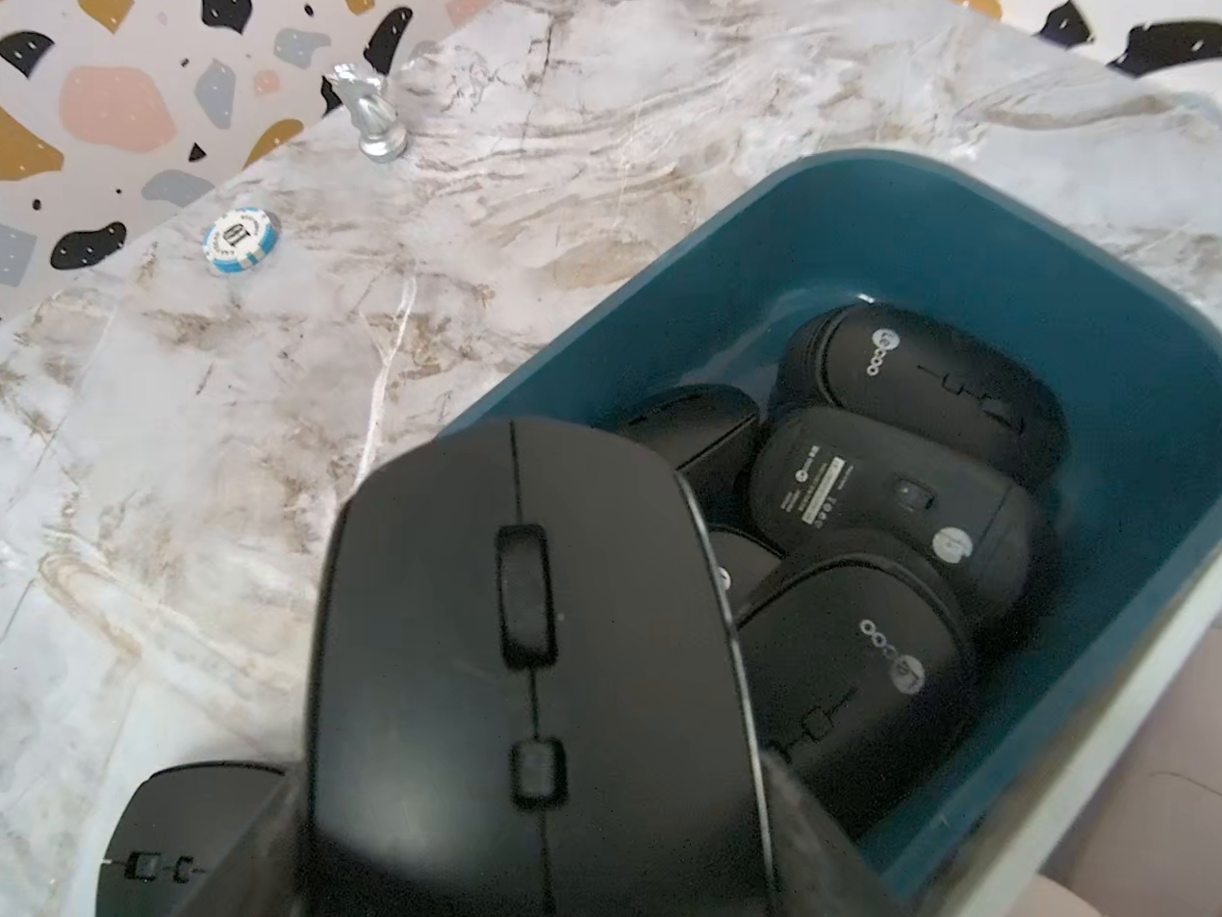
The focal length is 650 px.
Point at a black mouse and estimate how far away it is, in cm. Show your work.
Location: (532, 697)
Edge pixels: (306, 709), (751, 709)
Span in pixels = 751 - 306 = 445 px
Actual span ≈ 5.5 cm
Depth = focal length × actual span / span in pixels = 650 × 5.5 / 445 = 8.0 cm
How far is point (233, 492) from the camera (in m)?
0.296
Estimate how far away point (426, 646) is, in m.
0.080
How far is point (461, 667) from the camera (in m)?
0.078
